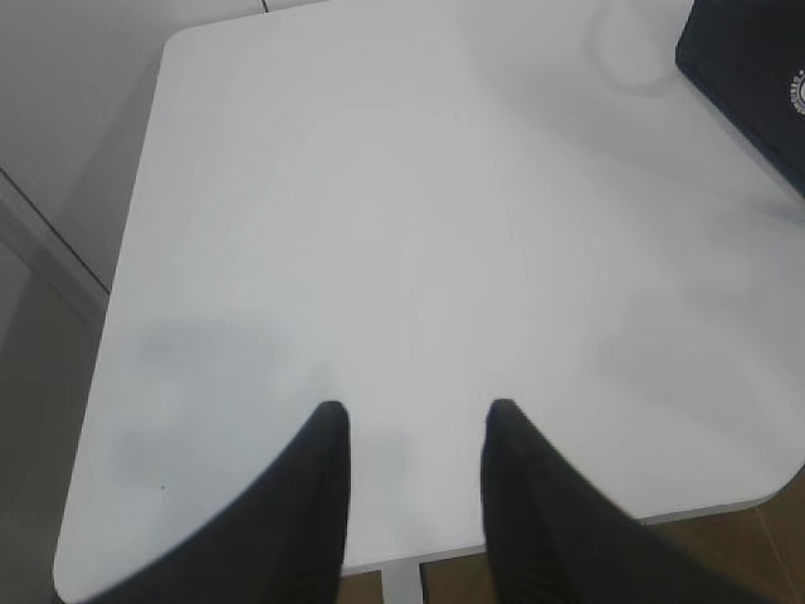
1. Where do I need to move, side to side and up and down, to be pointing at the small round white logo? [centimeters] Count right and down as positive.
(+25.0, -4.9)
